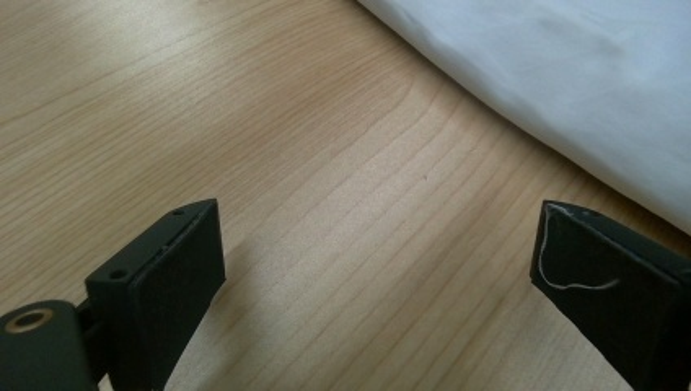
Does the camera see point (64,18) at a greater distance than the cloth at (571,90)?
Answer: yes
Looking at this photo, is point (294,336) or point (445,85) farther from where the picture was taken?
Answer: point (445,85)
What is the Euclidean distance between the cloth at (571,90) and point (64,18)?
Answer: 199 millimetres
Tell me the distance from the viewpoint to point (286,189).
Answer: 118 millimetres
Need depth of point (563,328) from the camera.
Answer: 101 millimetres
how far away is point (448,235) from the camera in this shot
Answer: 112 millimetres
